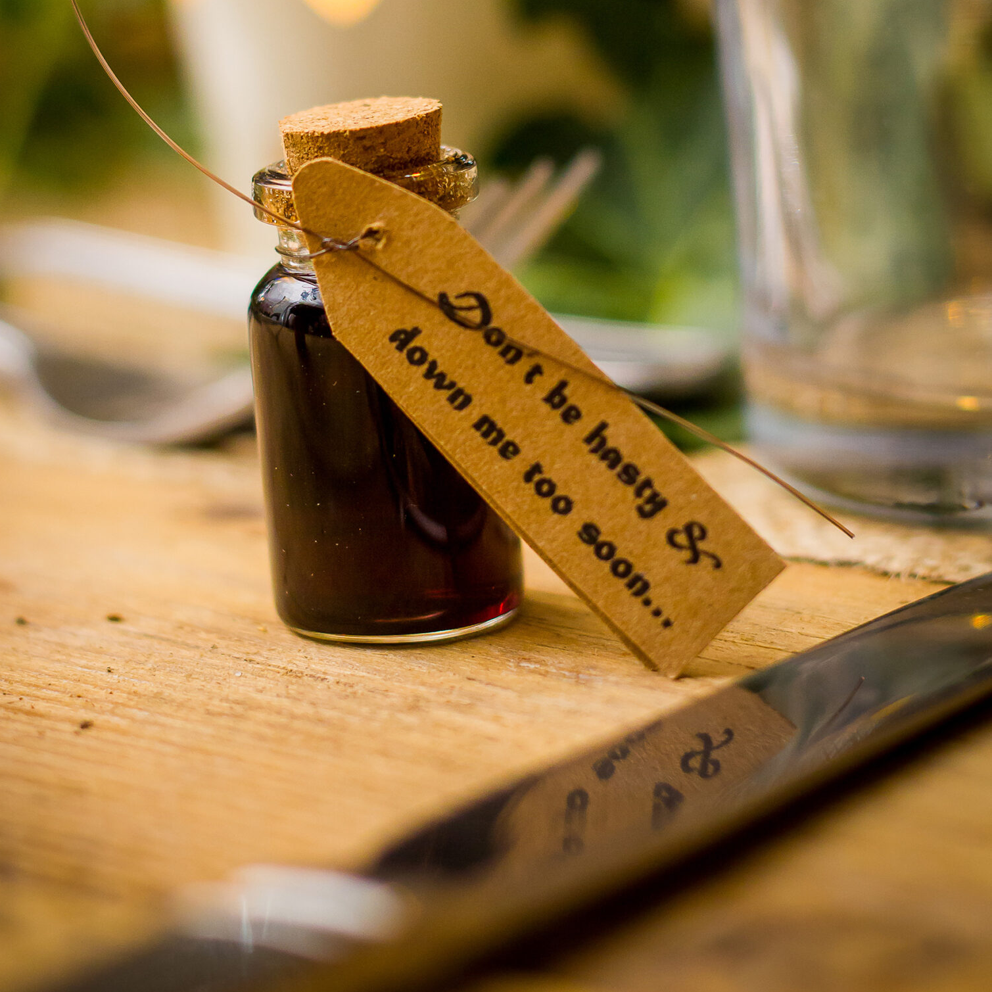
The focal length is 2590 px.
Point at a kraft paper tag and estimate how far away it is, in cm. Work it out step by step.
Position in the image: (532, 421)
Edges: (299, 168), (723, 622)
Size in the image = sqrt((723 - 299)^2 + (622 - 168)^2) = 621 px
Actual size ≈ 6.5 cm
Depth = focal length * actual size / size in the image = 2590 * 6.5 / 621 = 27.1 cm
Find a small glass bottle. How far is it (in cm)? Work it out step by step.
Position in the image: (355, 438)
Edges: (325, 110), (390, 639)
Size in the image = sqrt((390 - 325)^2 + (639 - 110)^2) = 533 px
Actual size ≈ 5.7 cm
Depth = focal length * actual size / size in the image = 2590 * 5.7 / 533 = 27.7 cm
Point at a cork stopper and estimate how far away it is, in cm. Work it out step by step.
Position in the image: (367, 133)
Edges: (283, 138), (440, 129)
Size in the image = sqrt((440 - 283)^2 + (138 - 129)^2) = 157 px
Actual size ≈ 1.7 cm
Depth = focal length * actual size / size in the image = 2590 * 1.7 / 157 = 28.0 cm
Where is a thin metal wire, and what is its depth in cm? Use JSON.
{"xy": [261, 207], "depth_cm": 27.9}
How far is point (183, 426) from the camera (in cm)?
35.4
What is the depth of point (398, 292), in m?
0.27
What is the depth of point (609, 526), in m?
0.27
